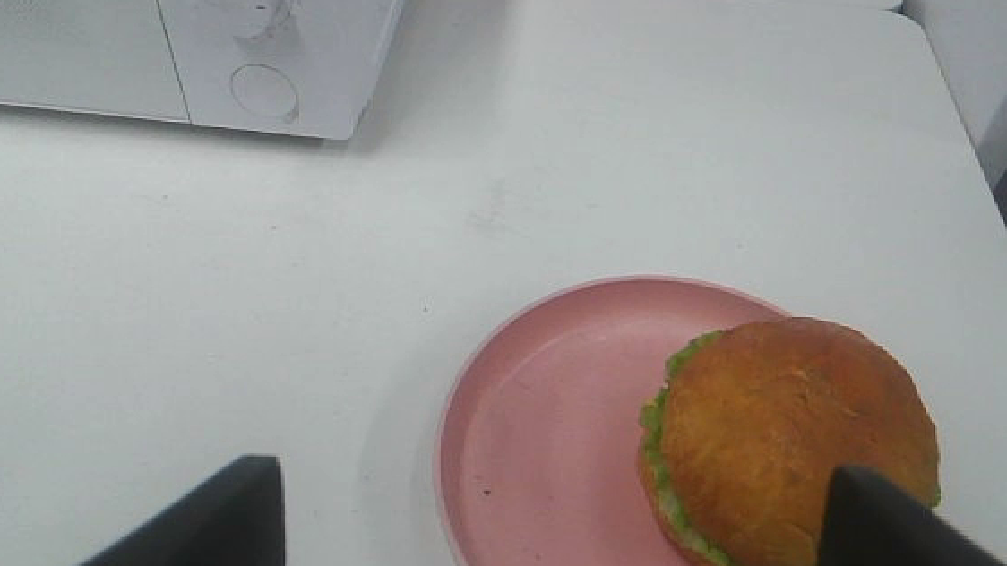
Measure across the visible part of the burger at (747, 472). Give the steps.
True span ≈ 10.8 cm
Edge pixels: (665, 534), (897, 362)
Span in pixels = √((897 - 665)² + (534 - 362)²) = 289 px
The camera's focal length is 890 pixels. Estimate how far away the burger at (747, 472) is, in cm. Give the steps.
Depth = focal length · true span / span in pixels = 890 · 10.8 / 289 = 33.3 cm
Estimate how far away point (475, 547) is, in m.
0.366
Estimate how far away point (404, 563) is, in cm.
36.6
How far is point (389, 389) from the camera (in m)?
0.422
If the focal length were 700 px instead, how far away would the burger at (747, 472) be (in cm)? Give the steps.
Depth = focal length · true span / span in pixels = 700 · 10.8 / 289 = 26.2 cm
